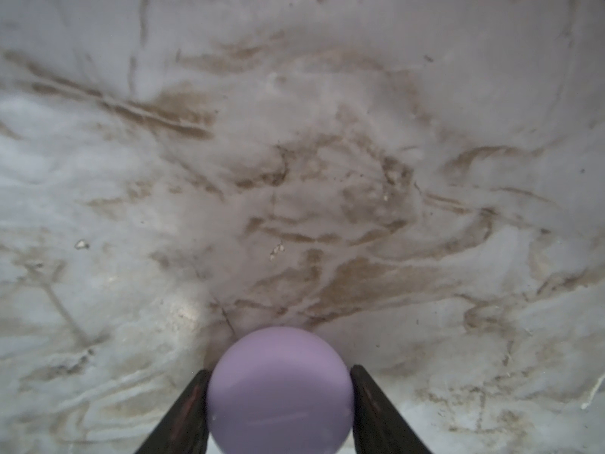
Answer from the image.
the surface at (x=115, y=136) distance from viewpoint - 73 millimetres
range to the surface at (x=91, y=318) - 82 millimetres
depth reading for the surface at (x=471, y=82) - 85 millimetres
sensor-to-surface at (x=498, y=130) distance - 89 millimetres
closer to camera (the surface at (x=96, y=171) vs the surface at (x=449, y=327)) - the surface at (x=96, y=171)
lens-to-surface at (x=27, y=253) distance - 75 millimetres
